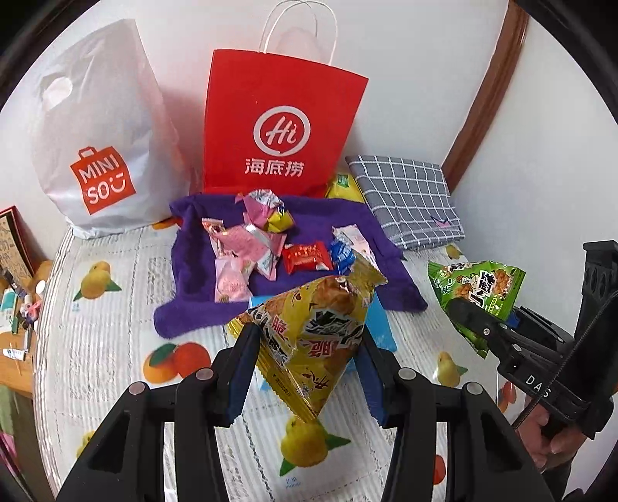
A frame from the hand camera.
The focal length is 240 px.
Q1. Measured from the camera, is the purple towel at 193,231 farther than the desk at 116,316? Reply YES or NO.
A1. YES

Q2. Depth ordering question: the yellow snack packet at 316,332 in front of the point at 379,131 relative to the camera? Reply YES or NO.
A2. YES

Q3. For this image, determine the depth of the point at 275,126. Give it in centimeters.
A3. around 29.4 centimeters

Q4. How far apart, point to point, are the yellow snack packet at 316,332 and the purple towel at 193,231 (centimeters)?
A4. around 28.3 centimeters

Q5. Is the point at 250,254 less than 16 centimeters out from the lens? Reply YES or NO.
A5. NO

